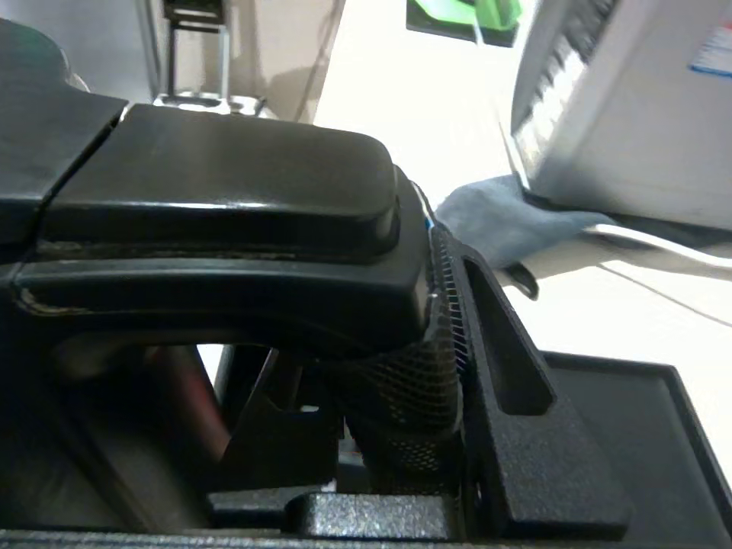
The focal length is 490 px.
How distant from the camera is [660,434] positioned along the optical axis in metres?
0.372

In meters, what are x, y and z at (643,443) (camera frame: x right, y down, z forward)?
(0.203, 0.124, 0.364)

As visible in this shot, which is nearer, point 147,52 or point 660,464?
point 660,464

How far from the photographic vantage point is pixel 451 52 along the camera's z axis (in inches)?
31.02

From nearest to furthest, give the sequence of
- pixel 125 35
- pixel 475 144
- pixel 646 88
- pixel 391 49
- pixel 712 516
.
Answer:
1. pixel 712 516
2. pixel 646 88
3. pixel 475 144
4. pixel 391 49
5. pixel 125 35

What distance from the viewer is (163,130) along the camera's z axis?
7.1 centimetres

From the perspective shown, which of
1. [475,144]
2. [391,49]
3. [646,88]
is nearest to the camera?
[646,88]

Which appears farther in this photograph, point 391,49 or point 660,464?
point 391,49

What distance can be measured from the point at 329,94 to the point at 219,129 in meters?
0.631

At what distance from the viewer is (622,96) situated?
422mm

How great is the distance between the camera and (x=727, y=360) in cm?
44.8

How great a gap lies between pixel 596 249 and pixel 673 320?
0.096m

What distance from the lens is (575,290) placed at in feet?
1.528

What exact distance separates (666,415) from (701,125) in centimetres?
25.6

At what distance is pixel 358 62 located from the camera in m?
0.734

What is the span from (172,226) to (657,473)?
1.313ft

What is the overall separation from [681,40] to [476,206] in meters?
0.201

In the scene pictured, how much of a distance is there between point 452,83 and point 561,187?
30.8 centimetres

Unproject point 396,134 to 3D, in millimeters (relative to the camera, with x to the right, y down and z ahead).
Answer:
(38, -177, 627)

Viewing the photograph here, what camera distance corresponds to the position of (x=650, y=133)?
0.447 metres

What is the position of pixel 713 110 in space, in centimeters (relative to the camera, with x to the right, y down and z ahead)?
(29.8, -14.1, 42.9)

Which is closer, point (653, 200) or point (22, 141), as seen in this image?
point (22, 141)

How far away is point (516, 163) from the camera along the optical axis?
0.539 meters
